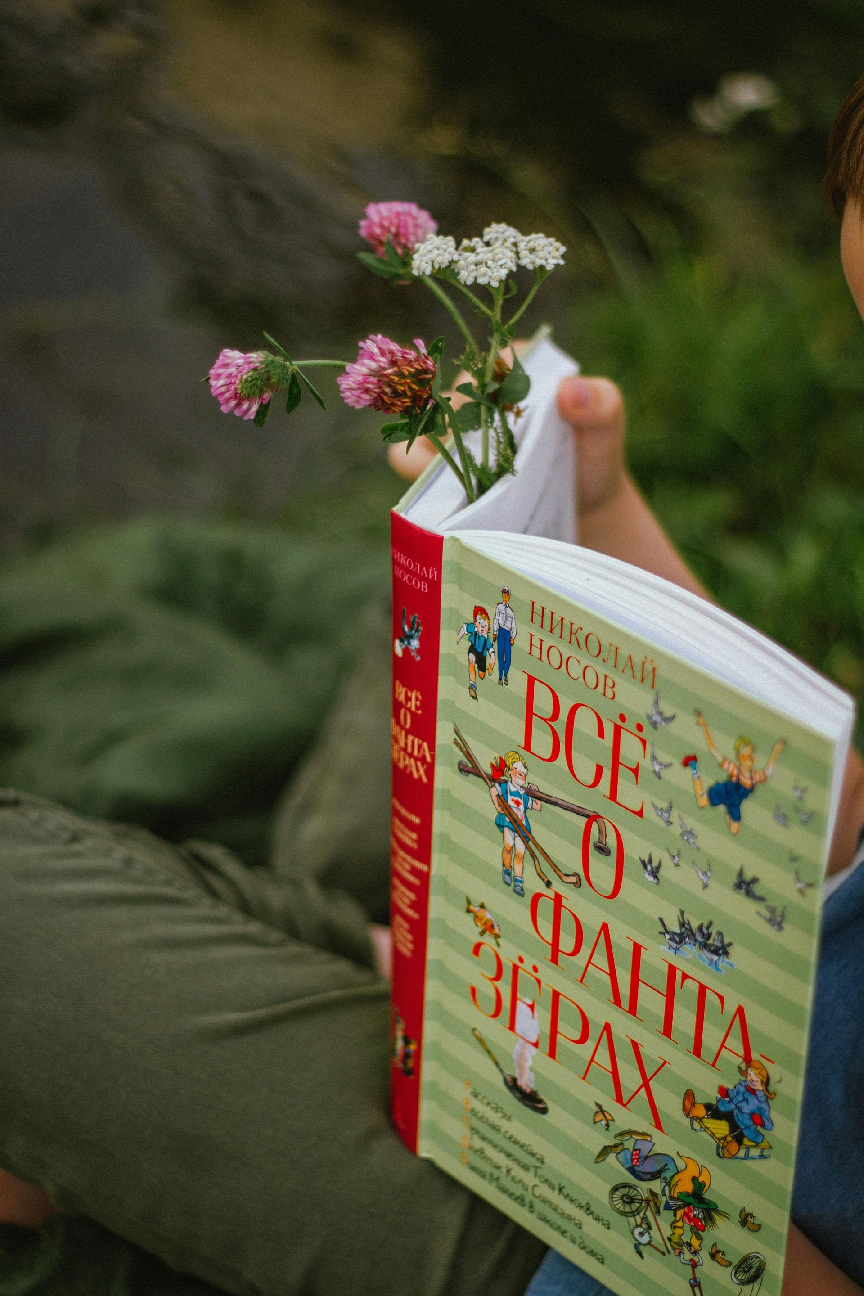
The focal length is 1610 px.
- the red book spine tip-to-tip length: 0.225 m
- the bouquet of wildflowers width: 0.124 m
- the red book spine camera distance: 0.598 m
